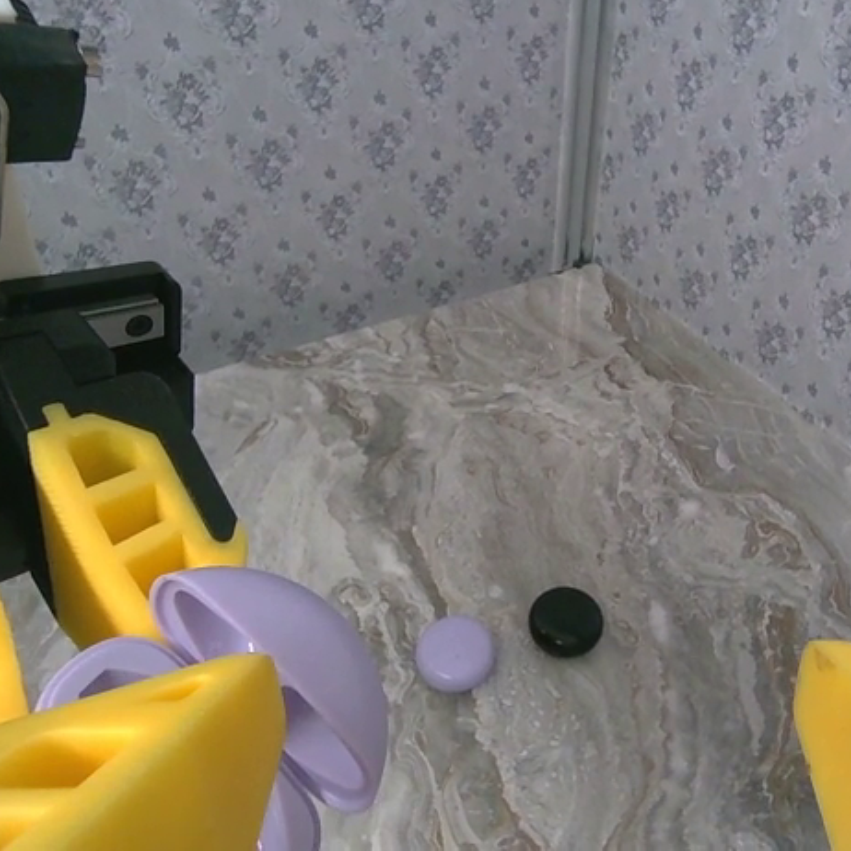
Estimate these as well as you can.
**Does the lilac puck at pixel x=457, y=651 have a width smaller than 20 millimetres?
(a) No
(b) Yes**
(a) No

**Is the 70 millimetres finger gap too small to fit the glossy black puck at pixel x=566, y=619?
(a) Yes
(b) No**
(b) No

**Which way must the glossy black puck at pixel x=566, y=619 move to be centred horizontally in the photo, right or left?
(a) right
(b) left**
(b) left

